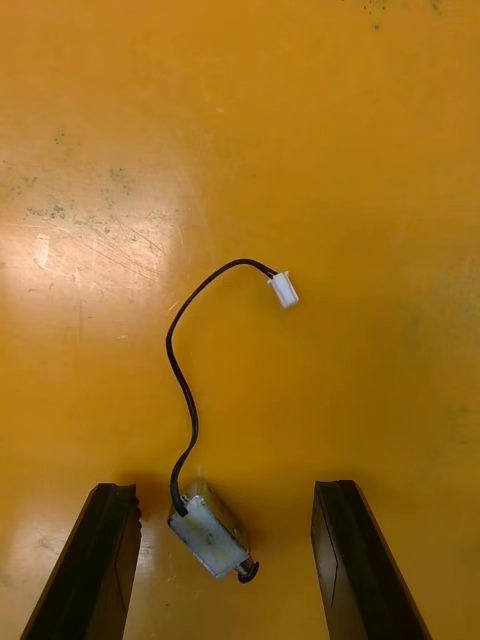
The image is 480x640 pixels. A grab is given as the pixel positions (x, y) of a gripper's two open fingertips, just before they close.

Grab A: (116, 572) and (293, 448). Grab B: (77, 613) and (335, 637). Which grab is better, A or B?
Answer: A

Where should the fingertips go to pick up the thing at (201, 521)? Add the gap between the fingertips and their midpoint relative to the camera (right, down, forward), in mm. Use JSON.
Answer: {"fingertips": [[161, 557], [258, 481]], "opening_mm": 34, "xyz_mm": [-6, 56, 105]}

